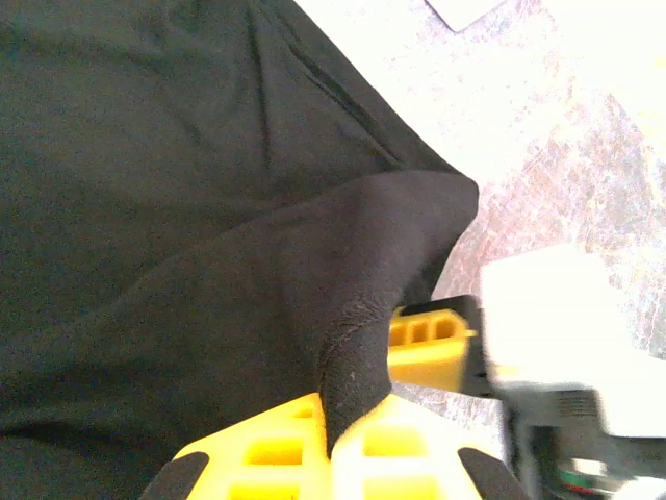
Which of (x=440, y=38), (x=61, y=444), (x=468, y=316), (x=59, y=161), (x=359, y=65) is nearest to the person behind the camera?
(x=468, y=316)

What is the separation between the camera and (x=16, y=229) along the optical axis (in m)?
0.228

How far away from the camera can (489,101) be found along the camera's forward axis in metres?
0.398

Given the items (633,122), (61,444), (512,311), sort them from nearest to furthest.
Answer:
1. (512,311)
2. (61,444)
3. (633,122)

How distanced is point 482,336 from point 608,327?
3.09 inches

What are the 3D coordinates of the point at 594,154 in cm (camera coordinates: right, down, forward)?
(28.6, -10.3, 43.4)

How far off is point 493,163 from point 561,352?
0.311 m

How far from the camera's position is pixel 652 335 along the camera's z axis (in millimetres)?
389

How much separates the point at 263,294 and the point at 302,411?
179 mm

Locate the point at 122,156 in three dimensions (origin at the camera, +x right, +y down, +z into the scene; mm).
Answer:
(-131, -60, 259)

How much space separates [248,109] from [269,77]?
0.035m

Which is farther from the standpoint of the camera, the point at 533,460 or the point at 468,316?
the point at 468,316

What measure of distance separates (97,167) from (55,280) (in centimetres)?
7.4

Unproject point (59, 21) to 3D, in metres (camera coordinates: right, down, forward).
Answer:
(-0.178, -0.152, 0.269)

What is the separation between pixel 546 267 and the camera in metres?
0.116

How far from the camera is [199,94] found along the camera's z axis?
11.44 inches

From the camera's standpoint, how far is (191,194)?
26.9 cm

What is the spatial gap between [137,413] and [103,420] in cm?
1.6

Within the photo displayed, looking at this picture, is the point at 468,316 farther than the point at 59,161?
No

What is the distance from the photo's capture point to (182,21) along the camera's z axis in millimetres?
302

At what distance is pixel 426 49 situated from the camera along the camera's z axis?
386mm

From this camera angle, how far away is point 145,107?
27.4cm

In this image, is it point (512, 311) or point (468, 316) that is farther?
point (468, 316)
